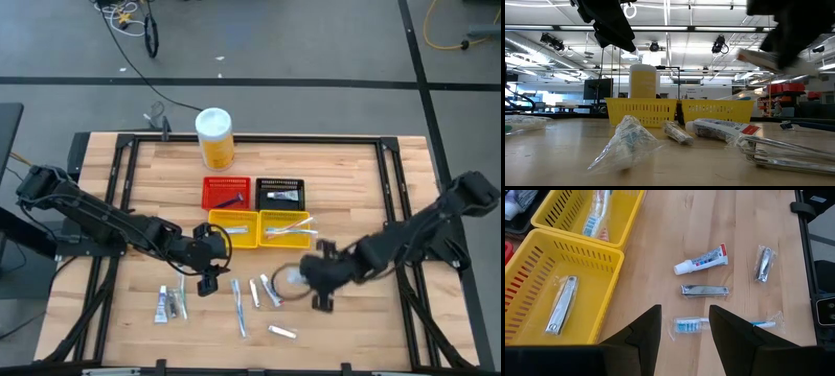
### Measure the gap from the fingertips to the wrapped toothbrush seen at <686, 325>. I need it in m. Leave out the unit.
0.129

